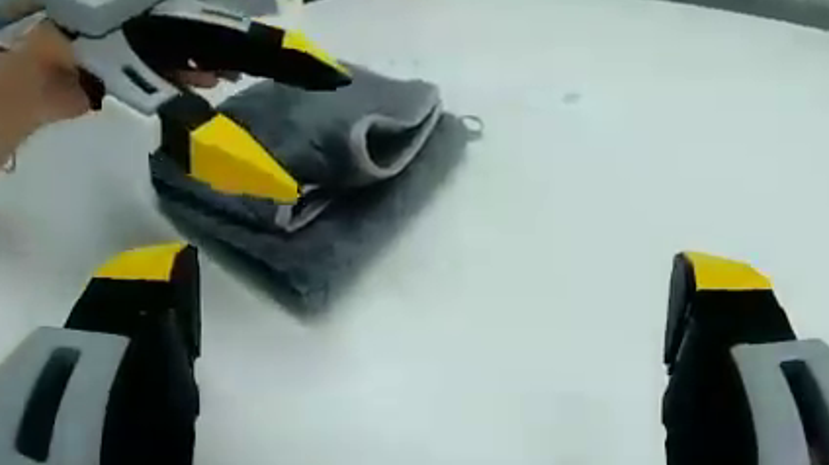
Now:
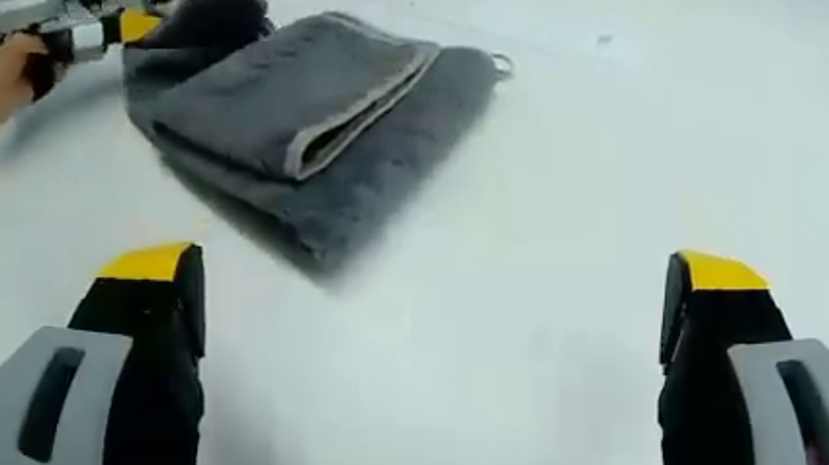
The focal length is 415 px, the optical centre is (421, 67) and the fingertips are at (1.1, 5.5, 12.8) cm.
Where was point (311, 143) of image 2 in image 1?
[302, 197]
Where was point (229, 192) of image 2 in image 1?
[222, 239]
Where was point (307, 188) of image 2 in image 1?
[296, 239]
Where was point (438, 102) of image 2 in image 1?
[415, 162]
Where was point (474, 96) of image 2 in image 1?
[447, 156]
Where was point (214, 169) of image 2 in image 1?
[208, 220]
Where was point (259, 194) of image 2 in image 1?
[250, 243]
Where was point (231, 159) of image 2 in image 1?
[225, 212]
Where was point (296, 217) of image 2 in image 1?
[285, 265]
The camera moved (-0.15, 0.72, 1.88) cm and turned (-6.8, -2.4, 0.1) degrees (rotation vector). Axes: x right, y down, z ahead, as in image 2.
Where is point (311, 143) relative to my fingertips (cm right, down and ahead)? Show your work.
Match in image 1: (302, 197)
Lens distortion: too large to triangulate
Estimated depth ≈ 18.5 cm
Right of the camera ≈ -5.1 cm
Down from the camera ≈ 3.5 cm
Offset = (right, down, depth) − fingertips = (-5.1, 3.5, 18.5) − (1.1, 5.5, 12.8) = (-6.2, -2.0, 5.7) cm
Would the fingertips close on that exact spot? no
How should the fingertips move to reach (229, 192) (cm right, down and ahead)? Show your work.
Match in image 1: (222, 239)
Lens distortion: too large to triangulate
Estimated depth ≈ 18.5 cm
Right of the camera ≈ -9.6 cm
Down from the camera ≈ 6.3 cm
Offset = (right, down, depth) − fingertips = (-9.6, 6.3, 18.5) − (1.1, 5.5, 12.8) = (-10.7, 0.8, 5.7) cm
Would the fingertips close on that exact spot? no
